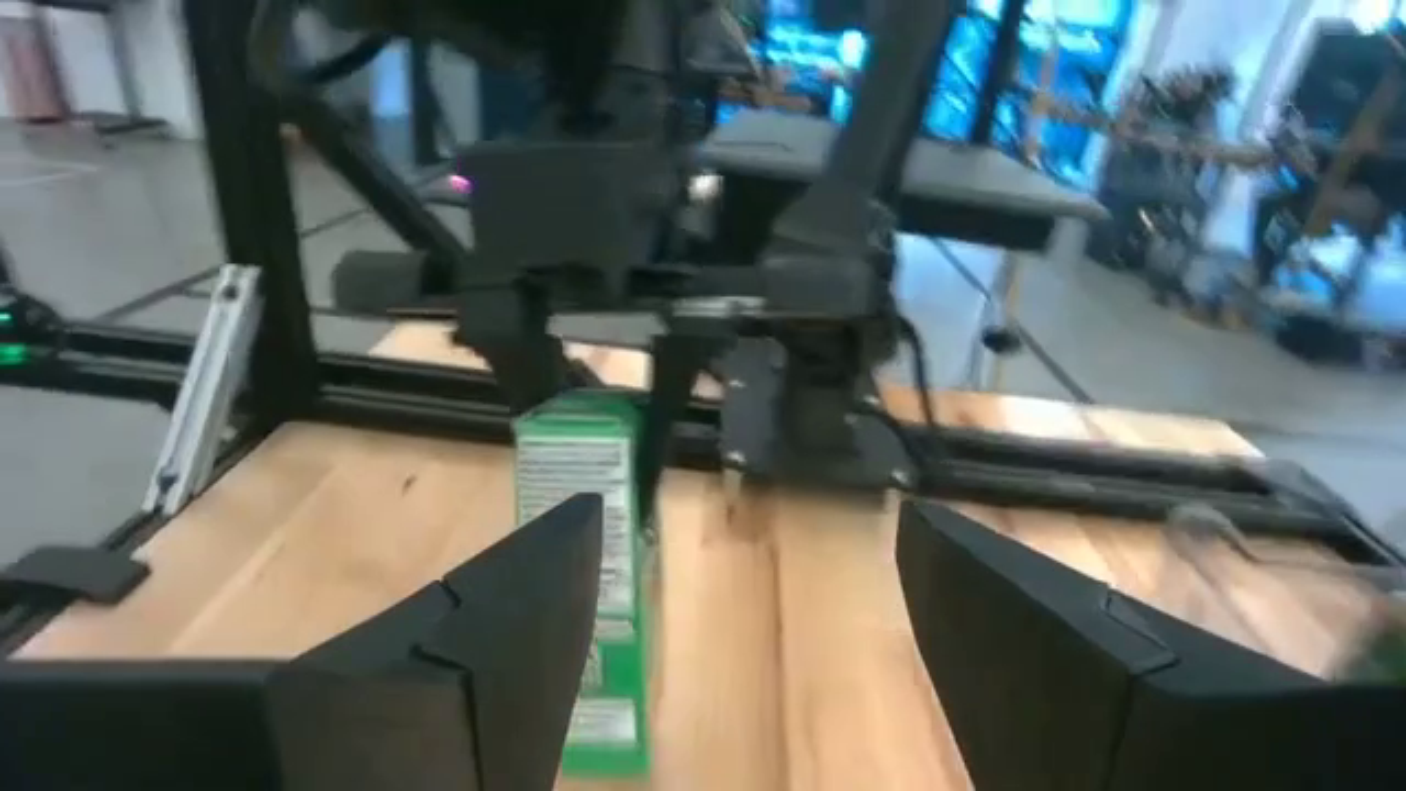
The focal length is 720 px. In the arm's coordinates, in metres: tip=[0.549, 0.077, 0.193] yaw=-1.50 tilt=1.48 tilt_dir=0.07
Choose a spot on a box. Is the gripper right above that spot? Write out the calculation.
Box: pixel (620, 506)
Spot straight below the gripper: below the image
Offset right in the image ≈ -0.030 m
Offset up in the image ≈ 0.106 m
Image right, in the arm's axes = (cos(yaw), sin(yaw)) = (cos(-1.50), sin(-1.50)) = (0.071, -0.997)
Image up, in the arm's axes = (-sin(yaw), cos(yaw)) = (0.997, 0.071)
Move = offset right · image right + offset up · image up = -0.030 · (0.071, -0.997) + 0.106 · (0.997, 0.071) = (0.104, 0.037) m
Target = tip + move = (0.549, 0.077) + (0.104, 0.037) = (0.653, 0.114) m
Length of the move = √(0.104² + 0.037²) = 0.110 m
Lined up (within 0.02 m)? 0.110 ≥ 0.02, so no
